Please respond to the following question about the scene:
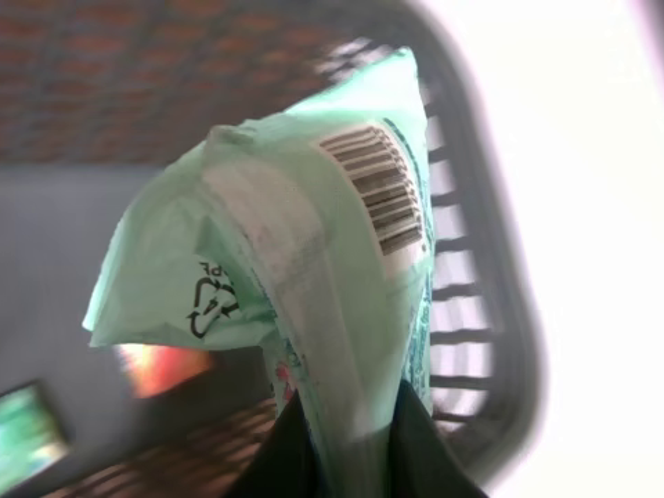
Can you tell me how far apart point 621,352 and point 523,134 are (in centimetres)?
25.8

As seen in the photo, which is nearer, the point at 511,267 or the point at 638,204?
the point at 511,267

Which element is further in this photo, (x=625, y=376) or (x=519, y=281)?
(x=625, y=376)

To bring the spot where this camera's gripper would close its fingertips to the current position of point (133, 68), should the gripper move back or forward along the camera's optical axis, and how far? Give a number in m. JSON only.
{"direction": "forward", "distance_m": 0.169}

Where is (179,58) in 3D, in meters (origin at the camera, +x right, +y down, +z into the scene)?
(-0.090, -0.112, 0.267)

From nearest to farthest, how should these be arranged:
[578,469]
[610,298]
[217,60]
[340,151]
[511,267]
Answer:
[340,151], [217,60], [511,267], [610,298], [578,469]

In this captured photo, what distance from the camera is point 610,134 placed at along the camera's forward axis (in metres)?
0.489

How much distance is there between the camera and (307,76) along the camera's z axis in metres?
0.325

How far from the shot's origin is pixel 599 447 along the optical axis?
505 millimetres

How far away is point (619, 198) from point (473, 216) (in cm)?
27.3

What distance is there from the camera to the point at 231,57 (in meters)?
0.280

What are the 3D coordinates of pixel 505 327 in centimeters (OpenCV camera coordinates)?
(12.2, 5.5, 31.2)

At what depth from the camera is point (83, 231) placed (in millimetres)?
363

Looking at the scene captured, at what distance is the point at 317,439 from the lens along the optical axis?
7.4cm

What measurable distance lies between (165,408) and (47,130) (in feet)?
0.742

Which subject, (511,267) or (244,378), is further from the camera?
(244,378)

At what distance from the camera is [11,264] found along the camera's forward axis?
328 millimetres

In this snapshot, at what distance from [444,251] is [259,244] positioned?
0.934ft

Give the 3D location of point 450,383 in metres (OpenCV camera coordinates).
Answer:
(0.087, 0.099, 0.328)

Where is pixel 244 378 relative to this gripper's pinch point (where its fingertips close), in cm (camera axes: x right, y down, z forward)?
(-8.4, 8.7, 32.7)

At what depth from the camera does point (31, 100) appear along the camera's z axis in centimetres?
26.7

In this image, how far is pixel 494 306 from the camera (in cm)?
31.8

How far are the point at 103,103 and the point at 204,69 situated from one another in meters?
0.068

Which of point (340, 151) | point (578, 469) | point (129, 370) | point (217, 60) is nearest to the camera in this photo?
point (340, 151)

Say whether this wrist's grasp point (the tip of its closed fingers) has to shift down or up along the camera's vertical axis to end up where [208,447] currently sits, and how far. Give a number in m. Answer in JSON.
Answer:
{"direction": "down", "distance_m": 0.117}

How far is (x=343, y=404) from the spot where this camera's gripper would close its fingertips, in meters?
0.021

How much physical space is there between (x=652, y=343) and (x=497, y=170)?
31.4 centimetres
